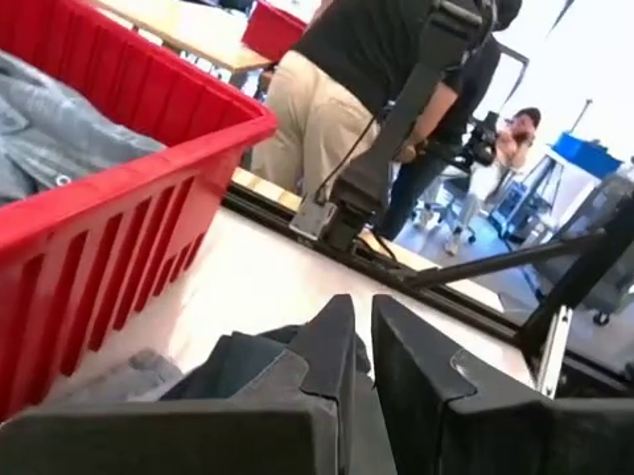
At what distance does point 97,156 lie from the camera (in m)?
0.418

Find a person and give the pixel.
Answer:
(350,79)

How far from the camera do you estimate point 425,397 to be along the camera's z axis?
64mm

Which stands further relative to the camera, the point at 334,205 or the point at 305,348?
the point at 334,205

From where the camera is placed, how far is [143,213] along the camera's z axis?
30.3cm

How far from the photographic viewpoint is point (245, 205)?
709 mm

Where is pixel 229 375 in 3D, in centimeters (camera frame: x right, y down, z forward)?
(-5.6, 8.8, 27.3)

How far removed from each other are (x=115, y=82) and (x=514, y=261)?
0.623 metres

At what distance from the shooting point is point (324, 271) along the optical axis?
0.679 m

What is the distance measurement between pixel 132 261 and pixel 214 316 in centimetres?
16.9

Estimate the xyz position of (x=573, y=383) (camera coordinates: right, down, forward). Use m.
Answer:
(0.449, 0.255, 0.733)

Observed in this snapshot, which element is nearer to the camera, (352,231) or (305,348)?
(305,348)

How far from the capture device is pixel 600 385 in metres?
0.727

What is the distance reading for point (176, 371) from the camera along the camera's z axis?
14.65 inches

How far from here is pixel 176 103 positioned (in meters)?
0.489

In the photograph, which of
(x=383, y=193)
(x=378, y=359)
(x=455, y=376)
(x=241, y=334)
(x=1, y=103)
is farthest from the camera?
(x=383, y=193)

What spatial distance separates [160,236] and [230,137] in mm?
104

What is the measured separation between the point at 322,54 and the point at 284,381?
1325 millimetres
